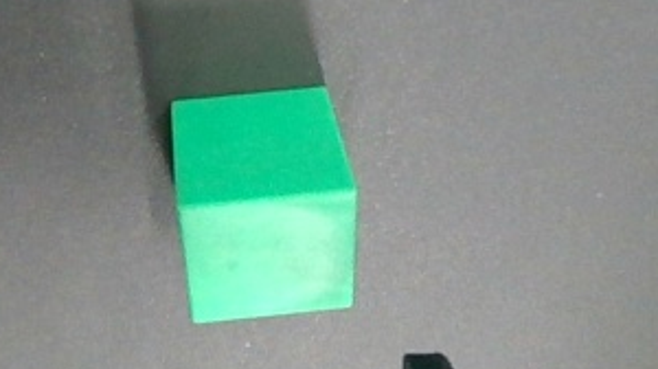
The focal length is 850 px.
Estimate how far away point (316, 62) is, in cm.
18.9
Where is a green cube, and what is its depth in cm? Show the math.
Pixel: (264, 185)
Edges: (256, 92), (278, 313)
Apparent span = sqrt((278 - 256)^2 + (313 - 92)^2) = 222 px
Actual span: about 4.8 cm
Depth = focal length * actual span / apparent span = 850 * 4.8 / 222 = 18.4 cm
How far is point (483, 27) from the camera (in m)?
0.186
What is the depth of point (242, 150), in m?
0.177
